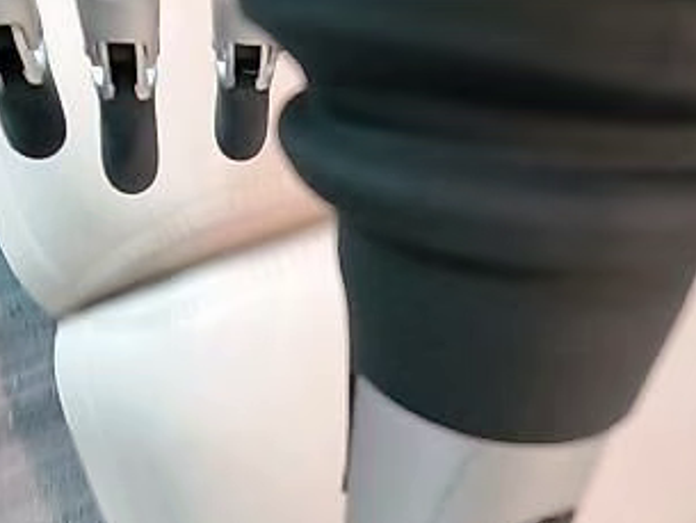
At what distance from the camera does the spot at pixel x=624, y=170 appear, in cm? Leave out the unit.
5.7
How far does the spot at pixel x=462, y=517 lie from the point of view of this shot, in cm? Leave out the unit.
7.2
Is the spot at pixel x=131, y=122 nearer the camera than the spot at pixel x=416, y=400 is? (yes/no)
No.
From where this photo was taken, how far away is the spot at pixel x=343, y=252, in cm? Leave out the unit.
6.9
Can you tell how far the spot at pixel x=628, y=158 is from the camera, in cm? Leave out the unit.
5.7
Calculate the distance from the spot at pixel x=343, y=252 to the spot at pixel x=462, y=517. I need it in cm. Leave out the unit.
2.9
